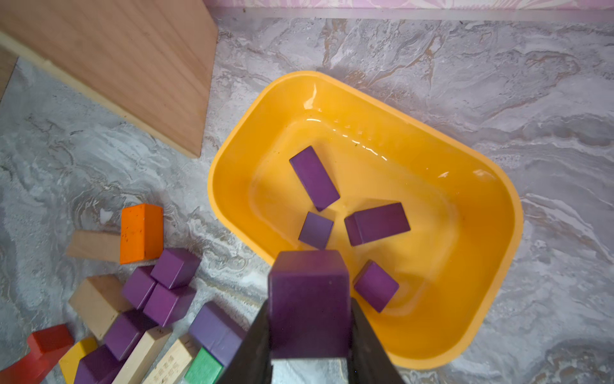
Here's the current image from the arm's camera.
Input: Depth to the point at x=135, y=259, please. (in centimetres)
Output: about 23.4cm
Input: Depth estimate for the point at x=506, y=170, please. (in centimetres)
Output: about 23.1cm
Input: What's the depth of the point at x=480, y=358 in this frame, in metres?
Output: about 0.195m
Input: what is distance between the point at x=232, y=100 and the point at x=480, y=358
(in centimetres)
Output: about 38.2cm
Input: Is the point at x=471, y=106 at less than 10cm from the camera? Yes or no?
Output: no
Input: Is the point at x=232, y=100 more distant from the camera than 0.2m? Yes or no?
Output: yes
